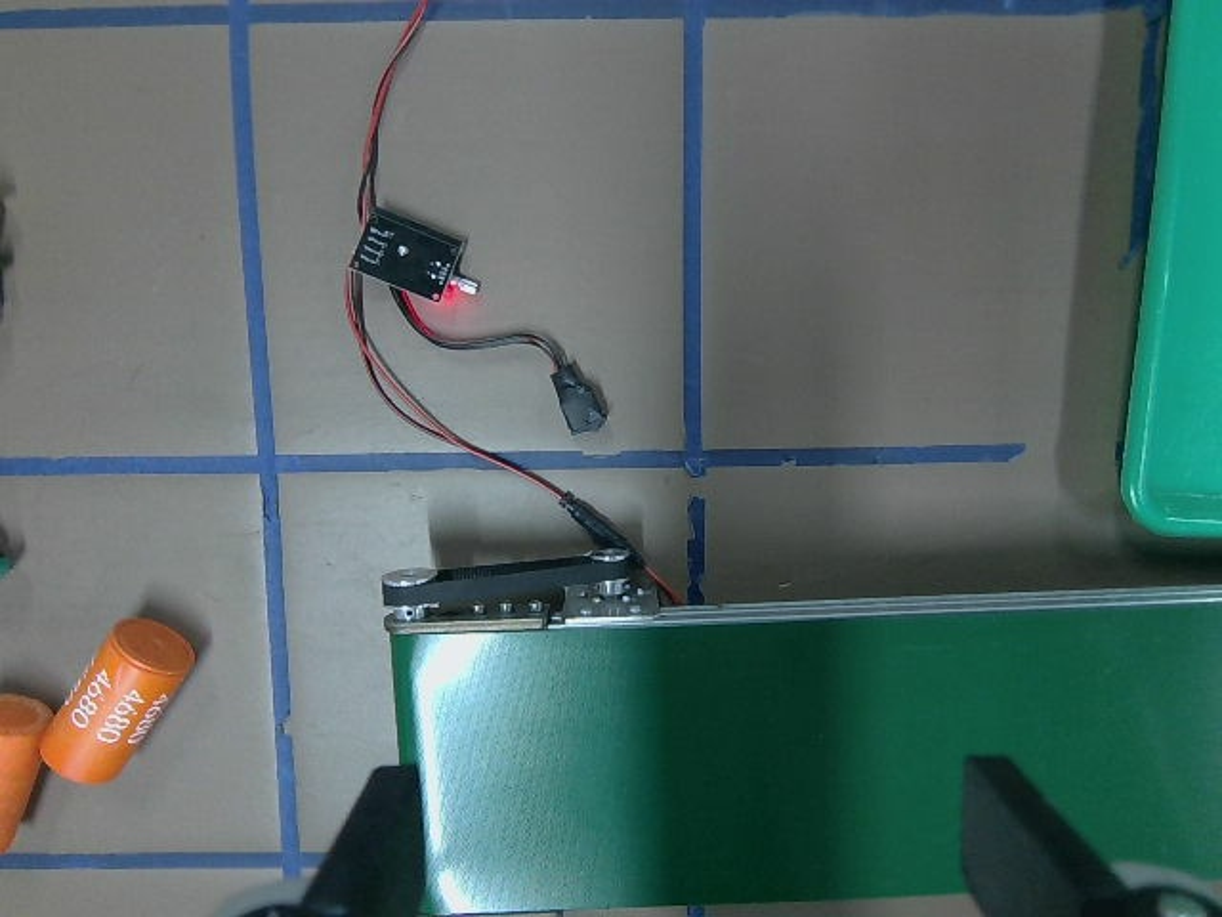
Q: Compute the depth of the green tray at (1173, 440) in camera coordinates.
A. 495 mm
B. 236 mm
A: A
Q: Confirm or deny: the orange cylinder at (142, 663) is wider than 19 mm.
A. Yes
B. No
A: A
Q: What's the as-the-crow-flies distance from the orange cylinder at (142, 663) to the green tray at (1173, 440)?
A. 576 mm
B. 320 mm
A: A
